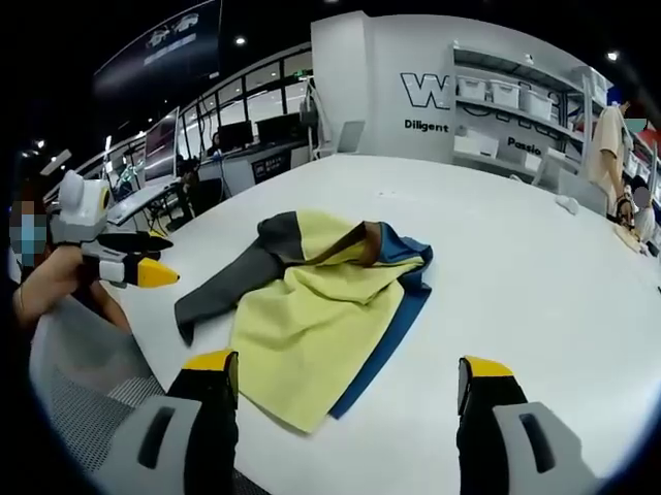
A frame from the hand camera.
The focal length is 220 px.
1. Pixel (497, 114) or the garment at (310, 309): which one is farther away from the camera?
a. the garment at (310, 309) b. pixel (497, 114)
b
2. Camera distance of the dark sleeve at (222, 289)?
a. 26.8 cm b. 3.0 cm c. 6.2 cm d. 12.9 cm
a
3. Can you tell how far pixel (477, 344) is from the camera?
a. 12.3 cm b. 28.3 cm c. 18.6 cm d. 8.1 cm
c
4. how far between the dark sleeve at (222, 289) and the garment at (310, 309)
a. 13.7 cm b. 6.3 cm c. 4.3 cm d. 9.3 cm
a
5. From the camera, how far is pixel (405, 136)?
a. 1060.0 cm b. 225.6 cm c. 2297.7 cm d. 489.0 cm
b
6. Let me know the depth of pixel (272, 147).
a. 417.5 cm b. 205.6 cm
b
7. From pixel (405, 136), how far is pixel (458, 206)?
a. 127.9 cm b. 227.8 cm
b
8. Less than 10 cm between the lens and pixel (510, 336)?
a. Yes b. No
b
